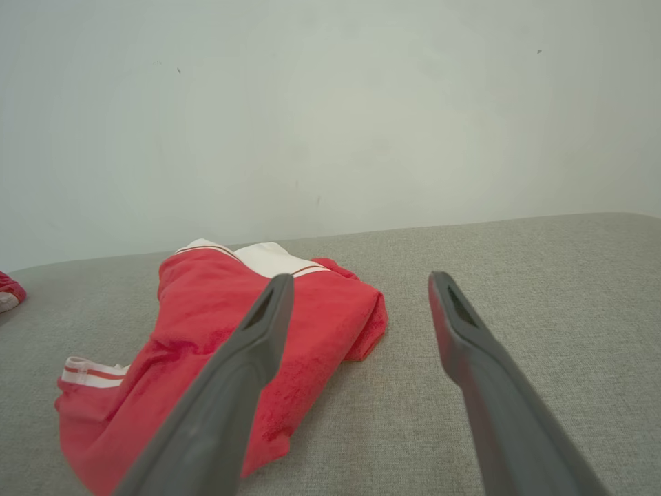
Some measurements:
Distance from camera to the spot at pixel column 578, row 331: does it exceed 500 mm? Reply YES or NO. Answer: NO
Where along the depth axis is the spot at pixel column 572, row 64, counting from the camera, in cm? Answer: 47.9 cm
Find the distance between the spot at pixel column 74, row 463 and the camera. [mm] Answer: 207 mm
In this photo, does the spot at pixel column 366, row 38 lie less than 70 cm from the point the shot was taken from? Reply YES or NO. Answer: YES
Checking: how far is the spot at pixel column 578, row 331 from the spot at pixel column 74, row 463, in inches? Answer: 13.4 in
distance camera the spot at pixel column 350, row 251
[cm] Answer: 41.1 cm
